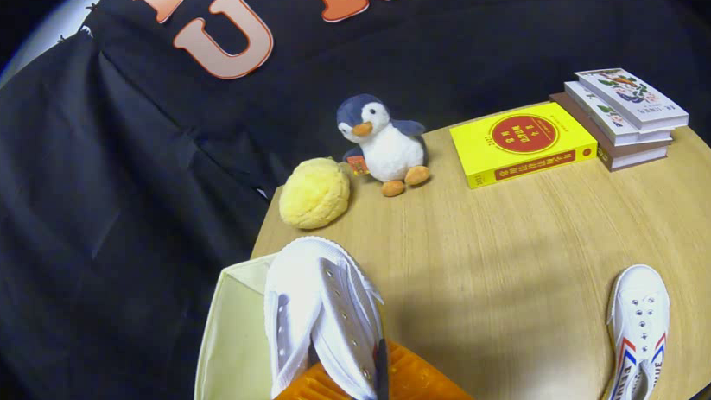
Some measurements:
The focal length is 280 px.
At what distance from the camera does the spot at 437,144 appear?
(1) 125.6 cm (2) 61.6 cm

2

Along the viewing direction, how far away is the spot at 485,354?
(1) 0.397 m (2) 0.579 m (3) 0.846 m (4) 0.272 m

4

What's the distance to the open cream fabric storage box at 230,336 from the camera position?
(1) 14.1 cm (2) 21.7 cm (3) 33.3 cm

3

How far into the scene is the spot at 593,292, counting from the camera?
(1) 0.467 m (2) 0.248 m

2

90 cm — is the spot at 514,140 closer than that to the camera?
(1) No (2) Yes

2

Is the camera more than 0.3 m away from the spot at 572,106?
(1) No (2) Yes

2

